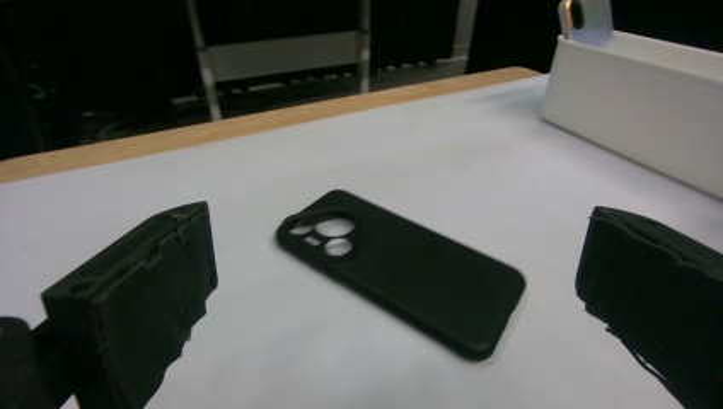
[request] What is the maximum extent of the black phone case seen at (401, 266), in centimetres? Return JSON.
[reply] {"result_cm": 16}
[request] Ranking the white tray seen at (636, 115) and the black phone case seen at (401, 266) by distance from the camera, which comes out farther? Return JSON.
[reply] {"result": "white tray"}
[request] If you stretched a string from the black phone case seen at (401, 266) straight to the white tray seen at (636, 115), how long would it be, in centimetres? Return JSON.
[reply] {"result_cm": 30}
